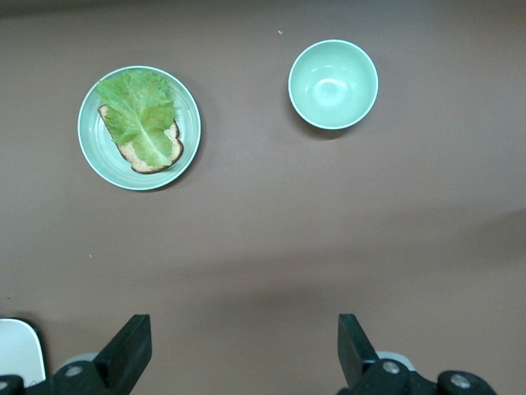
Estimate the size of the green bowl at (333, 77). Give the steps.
Actual size ≈ 13.1 cm
Edges: (333, 39), (333, 128)
Size in the image = 128 - 39 = 89 px
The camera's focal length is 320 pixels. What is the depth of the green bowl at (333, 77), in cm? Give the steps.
Depth = focal length * actual size / size in the image = 320 * 13.1 / 89 = 47.1 cm
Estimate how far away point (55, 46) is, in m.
0.532
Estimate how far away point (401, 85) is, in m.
0.528
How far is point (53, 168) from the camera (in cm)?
53.9
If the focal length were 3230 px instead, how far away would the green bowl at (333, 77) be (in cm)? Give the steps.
Depth = focal length * actual size / size in the image = 3230 * 13.1 / 89 = 475.4 cm
